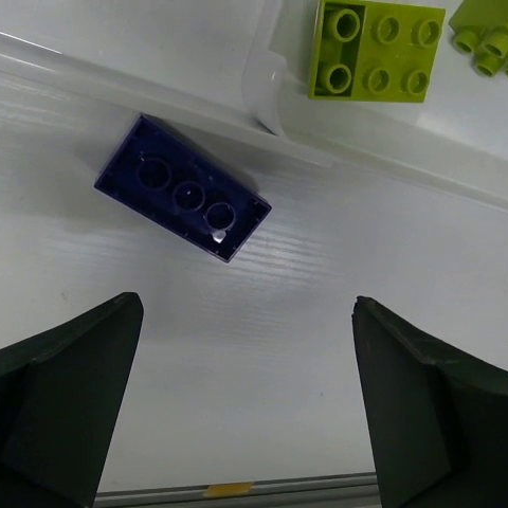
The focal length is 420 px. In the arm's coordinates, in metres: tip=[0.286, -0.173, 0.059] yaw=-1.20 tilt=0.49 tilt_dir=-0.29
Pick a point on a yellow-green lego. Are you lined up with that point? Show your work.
Yellow-green lego: at (375, 48)
Going straight down, the gripper lands at: (218, 257)
Error right in the image ≈ 0.055 m
Error up in the image ≈ 0.082 m
Image right, in the arm's axes = (cos(yaw), sin(yaw)) = (cos(-1.20), sin(-1.20)) = (0.362, -0.932)
Image up, in the arm's axes = (-sin(yaw), cos(yaw)) = (0.932, 0.362)
Move = error right · image right + error up · image up = 0.055 · (0.362, -0.932) + 0.082 · (0.932, 0.362) = (0.096, -0.022) m
New position = tip + move = (0.286, -0.173) + (0.096, -0.022) = (0.382, -0.195) m
Length of the move = √(0.096² + (-0.022)²) = 0.098 m
Lined up (within 0.02 m)? 0.098 ≥ 0.02, so no
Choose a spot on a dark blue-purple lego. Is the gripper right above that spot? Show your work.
Dark blue-purple lego: at (156, 175)
Going straight down, the gripper lands at: (218, 257)
Error right in the image ≈ -0.022 m
Error up in the image ≈ 0.038 m
Image right, in the arm's axes = (cos(yaw), sin(yaw)) = (cos(-1.20), sin(-1.20)) = (0.362, -0.932)
Image up, in the arm's axes = (-sin(yaw), cos(yaw)) = (0.932, 0.362)
Move = error right · image right + error up · image up = -0.022 · (0.362, -0.932) + 0.038 · (0.932, 0.362) = (0.027, 0.034) m
New position = tip + move = (0.286, -0.173) + (0.027, 0.034) = (0.313, -0.139) m
Length of the move = √(0.027² + 0.034²) = 0.043 m
Lined up (within 0.02 m)? 0.043 ≥ 0.02, so no
